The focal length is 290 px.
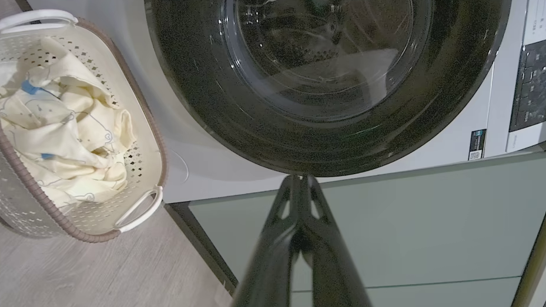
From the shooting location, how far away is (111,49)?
1.498 feet

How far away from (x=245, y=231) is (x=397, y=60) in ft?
1.662

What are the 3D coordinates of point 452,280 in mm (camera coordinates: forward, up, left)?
(697, -323, -454)

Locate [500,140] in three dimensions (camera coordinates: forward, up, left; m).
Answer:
(0.454, 0.022, -0.389)

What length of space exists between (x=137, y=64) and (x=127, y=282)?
423 mm

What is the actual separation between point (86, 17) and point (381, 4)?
1.461 feet

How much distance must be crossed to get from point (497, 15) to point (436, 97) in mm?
126

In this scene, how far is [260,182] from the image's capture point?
1.951 feet

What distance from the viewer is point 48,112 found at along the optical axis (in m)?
0.404

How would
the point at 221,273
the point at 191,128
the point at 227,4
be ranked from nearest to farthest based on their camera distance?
the point at 227,4, the point at 191,128, the point at 221,273

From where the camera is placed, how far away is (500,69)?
384 mm

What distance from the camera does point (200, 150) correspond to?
22.40 inches

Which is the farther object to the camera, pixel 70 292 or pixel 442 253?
pixel 442 253

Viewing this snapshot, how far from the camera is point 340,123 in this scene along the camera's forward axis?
1.543ft

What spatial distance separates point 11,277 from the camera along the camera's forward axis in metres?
0.419

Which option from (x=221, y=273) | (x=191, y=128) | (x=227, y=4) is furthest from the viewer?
(x=221, y=273)

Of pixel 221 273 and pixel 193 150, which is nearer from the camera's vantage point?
pixel 193 150

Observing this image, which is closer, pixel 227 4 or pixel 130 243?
pixel 227 4

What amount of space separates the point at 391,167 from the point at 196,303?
0.645 m

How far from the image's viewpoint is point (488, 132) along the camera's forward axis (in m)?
0.446

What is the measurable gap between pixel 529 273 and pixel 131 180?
906 millimetres

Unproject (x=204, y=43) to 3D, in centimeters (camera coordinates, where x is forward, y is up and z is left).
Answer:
(41.4, 15.7, 9.7)

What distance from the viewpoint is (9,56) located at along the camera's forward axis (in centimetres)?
39.6
